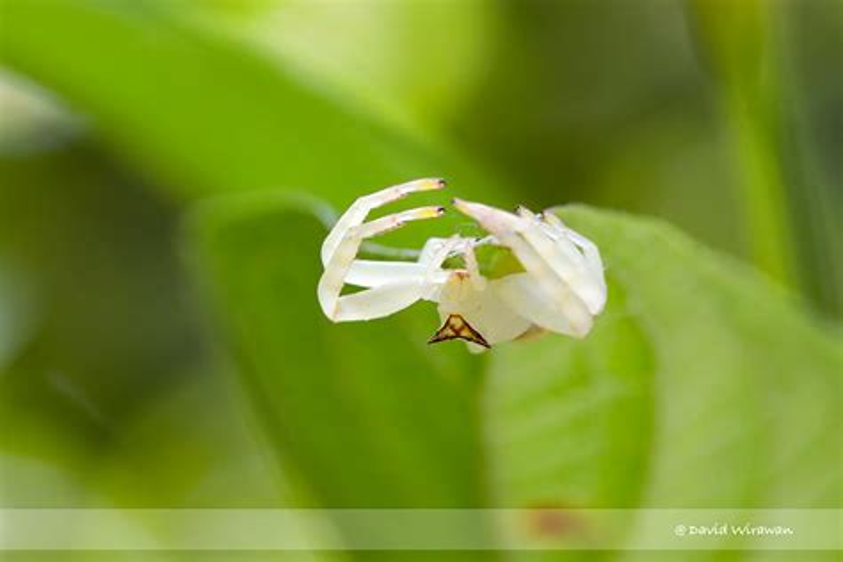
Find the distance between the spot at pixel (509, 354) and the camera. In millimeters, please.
It's about 134 mm away.
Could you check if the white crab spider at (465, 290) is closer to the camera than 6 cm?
No.
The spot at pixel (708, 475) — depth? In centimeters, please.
About 13.8 cm.
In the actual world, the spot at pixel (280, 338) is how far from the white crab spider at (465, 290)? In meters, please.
About 0.019 m, straight-line.
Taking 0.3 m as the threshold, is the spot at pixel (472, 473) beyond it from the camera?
No.
